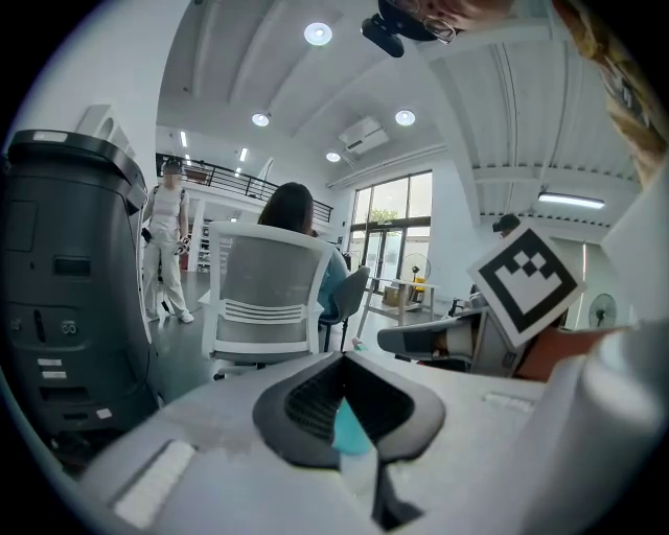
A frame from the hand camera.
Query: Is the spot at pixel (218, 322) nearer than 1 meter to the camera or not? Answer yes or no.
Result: Yes
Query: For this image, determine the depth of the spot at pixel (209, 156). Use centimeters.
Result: 352.5 centimeters
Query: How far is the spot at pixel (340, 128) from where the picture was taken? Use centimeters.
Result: 391.7 centimeters
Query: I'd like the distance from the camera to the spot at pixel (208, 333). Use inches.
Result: 18.6 inches
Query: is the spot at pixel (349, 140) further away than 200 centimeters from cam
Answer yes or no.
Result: Yes
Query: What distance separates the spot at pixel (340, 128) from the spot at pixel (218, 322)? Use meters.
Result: 5.757 meters
